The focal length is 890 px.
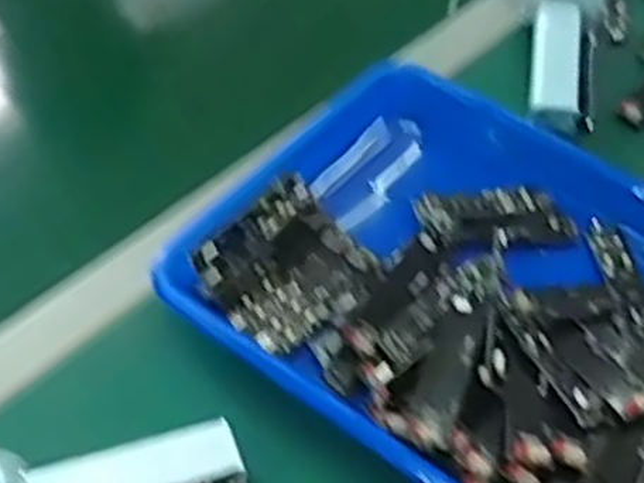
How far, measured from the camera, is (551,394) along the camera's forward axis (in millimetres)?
453

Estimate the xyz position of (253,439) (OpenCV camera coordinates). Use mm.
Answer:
(-35, 102, 457)

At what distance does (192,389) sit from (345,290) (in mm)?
104

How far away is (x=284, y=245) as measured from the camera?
21.11 inches

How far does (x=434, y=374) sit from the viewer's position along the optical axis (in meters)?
0.461

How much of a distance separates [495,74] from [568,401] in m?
0.325

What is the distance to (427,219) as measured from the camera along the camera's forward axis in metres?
0.532

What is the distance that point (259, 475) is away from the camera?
1.475 ft

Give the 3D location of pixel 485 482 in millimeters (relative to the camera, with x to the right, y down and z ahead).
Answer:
(80, 118, 425)

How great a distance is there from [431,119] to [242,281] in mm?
180

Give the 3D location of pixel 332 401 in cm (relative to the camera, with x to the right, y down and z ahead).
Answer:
(0.5, 8.3, 45.5)

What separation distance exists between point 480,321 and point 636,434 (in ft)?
0.321

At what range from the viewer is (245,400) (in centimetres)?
46.8

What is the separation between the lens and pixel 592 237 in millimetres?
542

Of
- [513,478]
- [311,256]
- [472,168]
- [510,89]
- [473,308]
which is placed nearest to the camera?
[513,478]

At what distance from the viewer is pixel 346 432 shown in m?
0.449

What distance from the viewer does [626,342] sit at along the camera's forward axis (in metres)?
0.485

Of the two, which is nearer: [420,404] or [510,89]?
[420,404]

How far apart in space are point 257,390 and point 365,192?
0.167 meters

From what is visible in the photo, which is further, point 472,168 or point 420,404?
point 472,168

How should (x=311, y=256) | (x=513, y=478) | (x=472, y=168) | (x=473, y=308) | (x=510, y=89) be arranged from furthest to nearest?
(x=510, y=89) > (x=472, y=168) > (x=311, y=256) > (x=473, y=308) > (x=513, y=478)

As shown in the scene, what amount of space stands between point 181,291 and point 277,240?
68 mm
